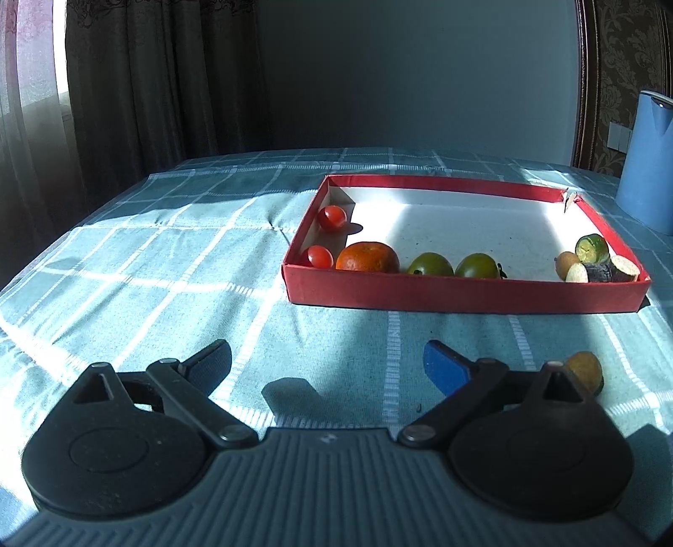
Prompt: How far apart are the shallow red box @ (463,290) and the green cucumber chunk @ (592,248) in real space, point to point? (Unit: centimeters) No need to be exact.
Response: Just about 17 centimeters.

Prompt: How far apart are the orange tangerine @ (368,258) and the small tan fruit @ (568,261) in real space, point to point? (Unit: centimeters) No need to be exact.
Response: Just about 18 centimeters.

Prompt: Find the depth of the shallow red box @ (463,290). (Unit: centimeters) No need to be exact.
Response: Roughly 19 centimeters from the viewpoint.

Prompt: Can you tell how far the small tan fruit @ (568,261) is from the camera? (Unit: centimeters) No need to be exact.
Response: Its depth is about 21 centimeters.

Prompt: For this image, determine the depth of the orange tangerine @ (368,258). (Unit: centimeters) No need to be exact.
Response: I'd say 21 centimeters.

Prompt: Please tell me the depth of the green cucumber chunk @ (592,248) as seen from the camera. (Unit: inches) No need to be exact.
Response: 9 inches from the camera.

